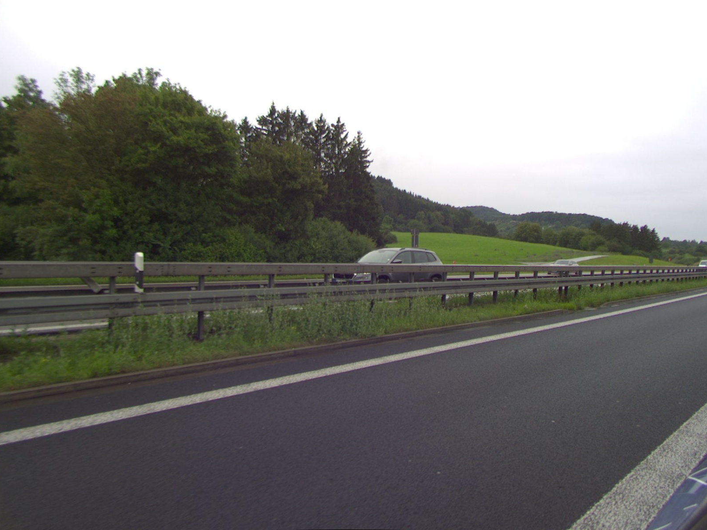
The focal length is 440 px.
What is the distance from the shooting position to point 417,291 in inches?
384

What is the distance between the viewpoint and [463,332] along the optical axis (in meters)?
9.01

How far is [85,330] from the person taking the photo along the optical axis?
21.2 feet

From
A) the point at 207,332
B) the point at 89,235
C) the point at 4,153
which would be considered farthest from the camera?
the point at 4,153

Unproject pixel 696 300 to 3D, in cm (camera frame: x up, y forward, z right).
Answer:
(-135, 1765, 1367)

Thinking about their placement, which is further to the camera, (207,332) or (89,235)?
(89,235)

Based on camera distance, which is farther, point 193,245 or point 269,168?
point 269,168

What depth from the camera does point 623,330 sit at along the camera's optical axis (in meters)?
9.73

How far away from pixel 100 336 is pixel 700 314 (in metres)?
15.2

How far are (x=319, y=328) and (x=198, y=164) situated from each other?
22199 millimetres

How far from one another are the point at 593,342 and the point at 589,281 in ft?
33.7

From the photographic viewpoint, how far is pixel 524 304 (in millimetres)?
12618

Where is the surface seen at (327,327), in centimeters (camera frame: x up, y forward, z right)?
(-104, 756, -46)

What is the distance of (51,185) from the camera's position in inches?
817

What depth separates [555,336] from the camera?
8.63 metres

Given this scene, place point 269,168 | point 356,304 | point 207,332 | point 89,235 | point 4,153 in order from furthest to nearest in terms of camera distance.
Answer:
1. point 4,153
2. point 269,168
3. point 89,235
4. point 356,304
5. point 207,332

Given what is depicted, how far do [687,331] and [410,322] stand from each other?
611cm

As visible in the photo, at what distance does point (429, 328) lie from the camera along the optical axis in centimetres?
922

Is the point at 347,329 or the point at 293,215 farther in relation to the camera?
the point at 293,215

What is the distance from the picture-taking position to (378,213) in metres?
61.6

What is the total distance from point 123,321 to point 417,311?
580 cm

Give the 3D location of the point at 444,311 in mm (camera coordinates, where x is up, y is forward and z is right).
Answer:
(-1025, 10125, 2084)

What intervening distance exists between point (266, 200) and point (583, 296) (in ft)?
59.4
